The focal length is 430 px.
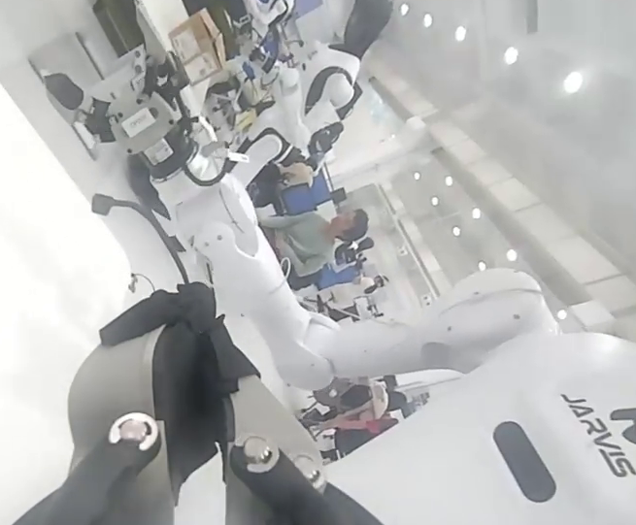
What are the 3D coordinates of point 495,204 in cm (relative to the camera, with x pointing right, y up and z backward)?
(214.0, 62.9, -664.8)

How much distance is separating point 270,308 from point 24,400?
1.167 feet

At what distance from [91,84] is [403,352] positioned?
8.513ft

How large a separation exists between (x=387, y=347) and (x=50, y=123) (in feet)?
6.531

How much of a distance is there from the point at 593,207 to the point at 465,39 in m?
2.790

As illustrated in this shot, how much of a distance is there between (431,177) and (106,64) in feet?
17.506

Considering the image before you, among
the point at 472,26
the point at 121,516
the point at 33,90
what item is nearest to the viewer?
the point at 121,516

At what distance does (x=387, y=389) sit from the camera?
4787 mm

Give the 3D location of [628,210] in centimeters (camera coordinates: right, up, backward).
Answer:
(313.5, 42.2, -582.3)

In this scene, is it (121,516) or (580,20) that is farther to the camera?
(580,20)

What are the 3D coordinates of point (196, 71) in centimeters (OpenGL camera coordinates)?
(-59.5, 86.9, -213.0)

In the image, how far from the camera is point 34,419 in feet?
1.414

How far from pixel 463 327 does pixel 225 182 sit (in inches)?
13.79

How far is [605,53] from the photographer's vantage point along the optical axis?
17.982 ft

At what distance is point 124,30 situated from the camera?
2858 millimetres

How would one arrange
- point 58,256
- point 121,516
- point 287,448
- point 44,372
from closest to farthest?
point 121,516, point 287,448, point 44,372, point 58,256

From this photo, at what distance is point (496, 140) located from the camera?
6.980 metres

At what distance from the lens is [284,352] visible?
27.12 inches

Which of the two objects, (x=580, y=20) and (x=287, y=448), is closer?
(x=287, y=448)

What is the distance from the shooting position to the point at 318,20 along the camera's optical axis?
6705 mm

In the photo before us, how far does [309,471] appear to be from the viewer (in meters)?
0.084

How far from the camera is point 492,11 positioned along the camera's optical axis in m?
6.616

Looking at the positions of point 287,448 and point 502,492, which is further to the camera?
point 502,492
